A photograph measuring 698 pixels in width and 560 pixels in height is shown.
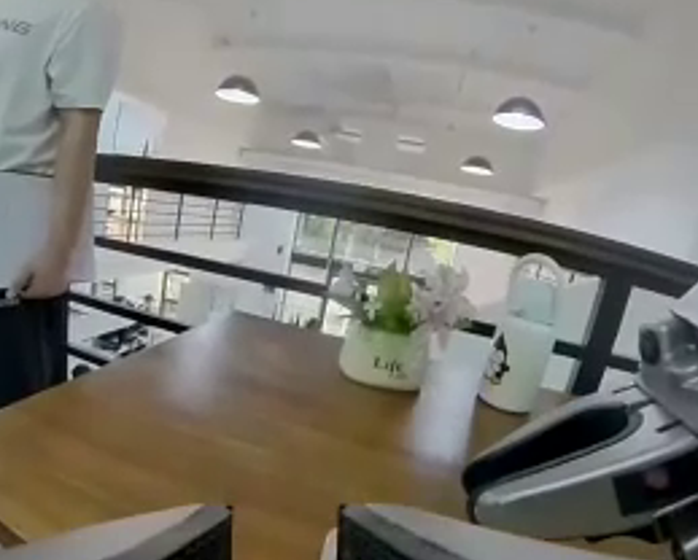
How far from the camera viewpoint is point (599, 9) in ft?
11.049

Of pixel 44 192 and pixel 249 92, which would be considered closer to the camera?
pixel 44 192

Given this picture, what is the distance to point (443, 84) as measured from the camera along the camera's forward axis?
534.2cm

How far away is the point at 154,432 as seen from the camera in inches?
12.75

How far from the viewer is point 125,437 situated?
11.95 inches

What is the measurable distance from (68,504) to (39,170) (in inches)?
27.57

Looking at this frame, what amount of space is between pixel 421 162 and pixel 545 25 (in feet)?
9.387

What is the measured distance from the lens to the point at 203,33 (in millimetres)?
4818

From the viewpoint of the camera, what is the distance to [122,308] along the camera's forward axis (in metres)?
1.010

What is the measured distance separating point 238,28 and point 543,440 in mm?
5870

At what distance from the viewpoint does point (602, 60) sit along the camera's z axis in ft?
13.362

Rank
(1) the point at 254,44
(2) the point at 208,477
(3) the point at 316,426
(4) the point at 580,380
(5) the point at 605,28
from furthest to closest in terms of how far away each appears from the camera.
(1) the point at 254,44
(5) the point at 605,28
(4) the point at 580,380
(3) the point at 316,426
(2) the point at 208,477

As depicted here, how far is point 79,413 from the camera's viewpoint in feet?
1.036

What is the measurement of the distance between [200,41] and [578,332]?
5.891 m

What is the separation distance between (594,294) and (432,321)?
578mm

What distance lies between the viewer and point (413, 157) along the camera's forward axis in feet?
21.008

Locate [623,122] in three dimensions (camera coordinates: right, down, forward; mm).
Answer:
(3517, -2000, 4638)

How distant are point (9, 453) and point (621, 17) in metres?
5.135

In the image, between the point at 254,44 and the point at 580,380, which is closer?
the point at 580,380

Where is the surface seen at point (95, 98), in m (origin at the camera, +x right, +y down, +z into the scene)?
(-0.477, -0.362, 0.658)

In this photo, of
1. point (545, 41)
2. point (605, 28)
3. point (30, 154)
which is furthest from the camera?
point (545, 41)

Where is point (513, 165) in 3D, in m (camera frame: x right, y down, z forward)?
(2.641, -1.827, 6.316)

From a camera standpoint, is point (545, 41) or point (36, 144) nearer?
point (36, 144)
